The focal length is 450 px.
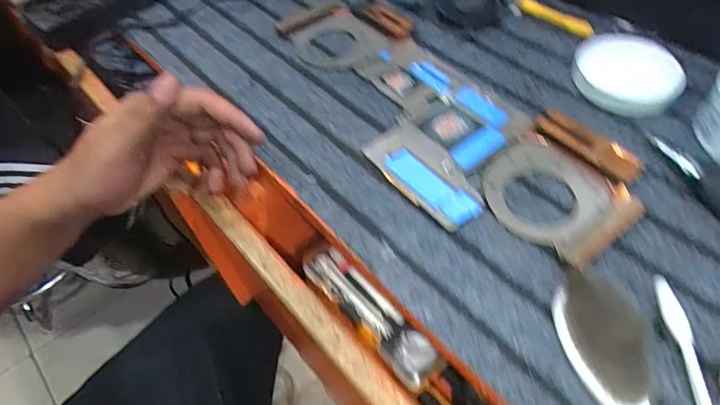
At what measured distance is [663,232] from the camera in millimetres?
291

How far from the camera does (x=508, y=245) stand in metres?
0.296

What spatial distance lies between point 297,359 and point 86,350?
559mm

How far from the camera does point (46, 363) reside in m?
1.110

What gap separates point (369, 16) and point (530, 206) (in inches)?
9.70

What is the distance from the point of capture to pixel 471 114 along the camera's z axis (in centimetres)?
36.8

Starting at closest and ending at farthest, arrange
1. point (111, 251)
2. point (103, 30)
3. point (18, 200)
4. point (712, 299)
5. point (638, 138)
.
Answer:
1. point (712, 299)
2. point (18, 200)
3. point (638, 138)
4. point (103, 30)
5. point (111, 251)

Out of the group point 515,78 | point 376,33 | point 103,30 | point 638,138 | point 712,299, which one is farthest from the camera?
point 103,30

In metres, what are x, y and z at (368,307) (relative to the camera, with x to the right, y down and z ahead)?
(0.007, 0.089, 0.383)

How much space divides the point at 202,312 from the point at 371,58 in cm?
34.1

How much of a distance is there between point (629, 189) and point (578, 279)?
0.092 meters

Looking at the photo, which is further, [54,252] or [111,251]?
[111,251]

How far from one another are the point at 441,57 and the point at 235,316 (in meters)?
0.358

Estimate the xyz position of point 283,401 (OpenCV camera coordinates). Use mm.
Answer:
(-160, 413, 933)

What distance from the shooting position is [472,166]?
13.13 inches

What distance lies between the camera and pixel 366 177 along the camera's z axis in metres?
0.338

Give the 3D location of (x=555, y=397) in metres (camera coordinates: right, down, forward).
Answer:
(0.105, 0.104, 0.240)

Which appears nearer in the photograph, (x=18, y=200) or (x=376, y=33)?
(x=18, y=200)

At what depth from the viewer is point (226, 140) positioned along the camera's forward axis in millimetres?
333

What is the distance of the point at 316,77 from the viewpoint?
0.420 m

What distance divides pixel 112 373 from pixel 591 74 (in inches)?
22.04

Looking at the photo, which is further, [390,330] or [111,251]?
[111,251]

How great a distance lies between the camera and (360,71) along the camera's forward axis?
403mm
